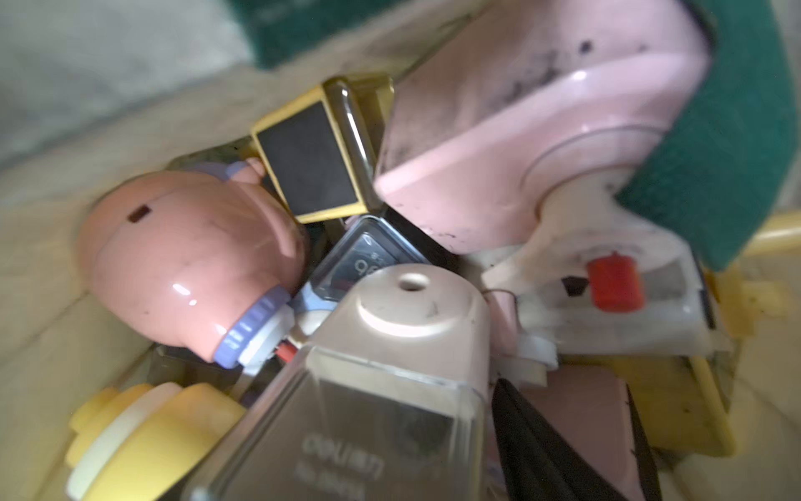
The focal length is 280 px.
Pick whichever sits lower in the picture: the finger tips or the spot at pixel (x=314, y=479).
the spot at pixel (x=314, y=479)
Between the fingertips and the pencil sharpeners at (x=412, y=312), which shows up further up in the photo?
the pencil sharpeners at (x=412, y=312)
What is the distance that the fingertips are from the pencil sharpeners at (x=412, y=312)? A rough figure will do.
36 mm
